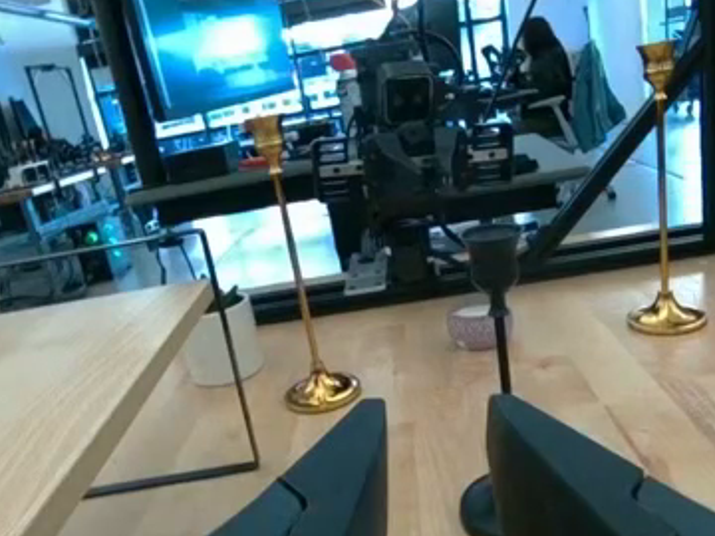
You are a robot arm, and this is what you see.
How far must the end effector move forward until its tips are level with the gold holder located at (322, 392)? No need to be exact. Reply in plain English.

In the gripper's forward direction, the gap from the tips to the gold holder located at (322, 392) measures 0.40 meters.

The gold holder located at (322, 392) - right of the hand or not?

no

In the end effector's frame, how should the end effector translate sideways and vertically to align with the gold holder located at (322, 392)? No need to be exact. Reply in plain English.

Aligning the claw with the gold holder located at (322, 392) in the tool frame takes 0.05 meters to the left and 0.20 meters down.

